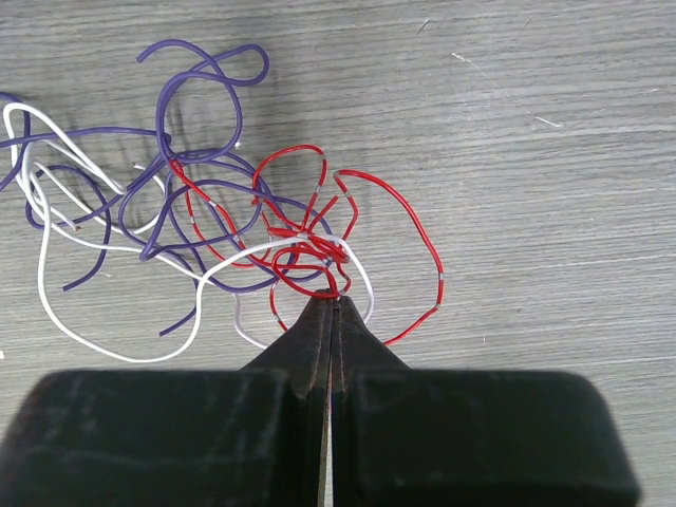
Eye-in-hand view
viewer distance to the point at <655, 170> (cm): 18.4
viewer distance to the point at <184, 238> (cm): 18.9
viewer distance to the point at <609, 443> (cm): 3.1
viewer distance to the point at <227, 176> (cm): 17.8
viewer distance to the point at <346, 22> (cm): 15.3
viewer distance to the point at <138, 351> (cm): 21.8
